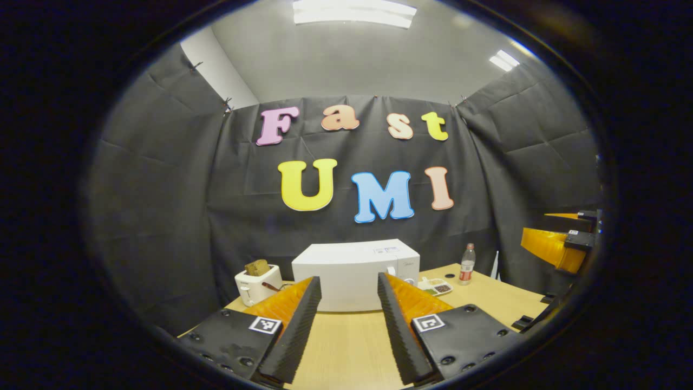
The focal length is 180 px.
### Checking: how far is the point at column 463, row 237 from my camera right now?
[A] 1784 millimeters
[B] 930 millimeters
B

### How far apart, point to point, are the point at column 375, row 122 and the point at column 463, row 237?
[A] 1630 millimeters
[B] 2492 millimeters
[C] 3810 millimeters
[D] 1067 millimeters
D

### Say whether the point at column 335, row 300 sits closer to the lens than the point at column 231, row 164 does.
[A] No
[B] Yes
B

### Can you tell how far the point at column 257, row 82 is from the camera?
[A] 1894 millimeters
[B] 614 millimeters
[C] 1301 millimeters
[D] 894 millimeters
A

### Given the point at column 375, row 122 and the point at column 377, row 80, return the one closer to the camera.
[A] the point at column 377, row 80
[B] the point at column 375, row 122
B

